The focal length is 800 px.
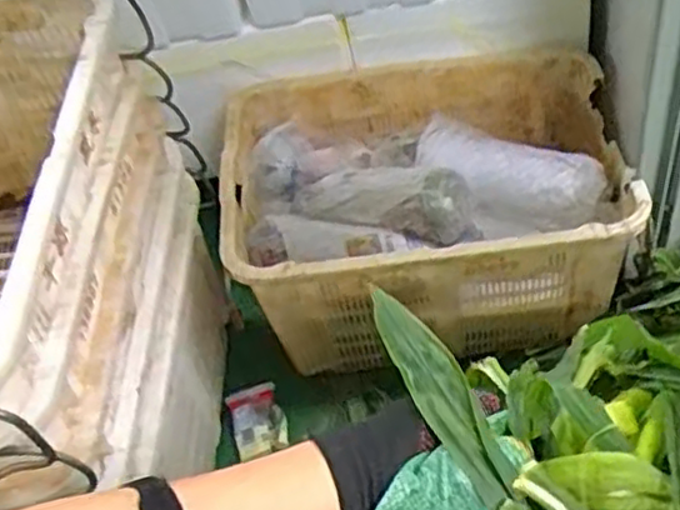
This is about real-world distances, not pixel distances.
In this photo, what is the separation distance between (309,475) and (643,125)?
967mm

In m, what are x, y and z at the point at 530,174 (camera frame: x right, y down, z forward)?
(0.311, -0.132, 1.291)

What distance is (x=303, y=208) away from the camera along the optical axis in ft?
4.799

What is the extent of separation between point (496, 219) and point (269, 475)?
933 millimetres

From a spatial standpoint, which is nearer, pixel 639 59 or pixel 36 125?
pixel 639 59

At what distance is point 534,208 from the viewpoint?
131.3 centimetres

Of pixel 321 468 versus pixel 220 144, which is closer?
pixel 321 468

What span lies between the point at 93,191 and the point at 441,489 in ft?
2.548

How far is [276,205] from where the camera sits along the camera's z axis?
4.901 feet

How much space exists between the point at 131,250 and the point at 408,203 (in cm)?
41.7

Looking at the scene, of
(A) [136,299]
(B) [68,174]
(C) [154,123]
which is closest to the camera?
(B) [68,174]

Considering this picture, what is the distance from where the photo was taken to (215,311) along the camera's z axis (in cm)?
149.5

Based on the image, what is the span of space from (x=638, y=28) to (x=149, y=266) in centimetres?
82.6

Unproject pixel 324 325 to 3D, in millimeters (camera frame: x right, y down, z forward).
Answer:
(-24, 123, 1408)

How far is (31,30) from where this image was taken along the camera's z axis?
4.395 feet

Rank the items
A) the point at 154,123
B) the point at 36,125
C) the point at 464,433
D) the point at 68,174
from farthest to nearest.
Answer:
the point at 36,125 > the point at 154,123 > the point at 68,174 > the point at 464,433

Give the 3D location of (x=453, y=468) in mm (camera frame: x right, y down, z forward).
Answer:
(67, 127, 467)

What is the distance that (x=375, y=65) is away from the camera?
1481mm

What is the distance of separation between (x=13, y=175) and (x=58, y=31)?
335mm

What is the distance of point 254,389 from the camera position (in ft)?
5.030

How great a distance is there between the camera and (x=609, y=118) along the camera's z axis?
4.449ft

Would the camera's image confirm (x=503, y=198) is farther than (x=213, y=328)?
No

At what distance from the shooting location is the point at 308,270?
124.5 cm
